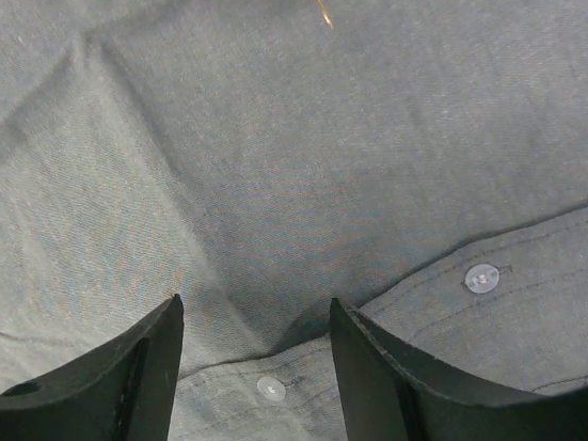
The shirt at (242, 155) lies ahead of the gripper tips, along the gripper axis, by 4.2 cm.
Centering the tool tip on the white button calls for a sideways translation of 0.6 cm right.
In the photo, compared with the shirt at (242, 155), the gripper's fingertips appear lower.
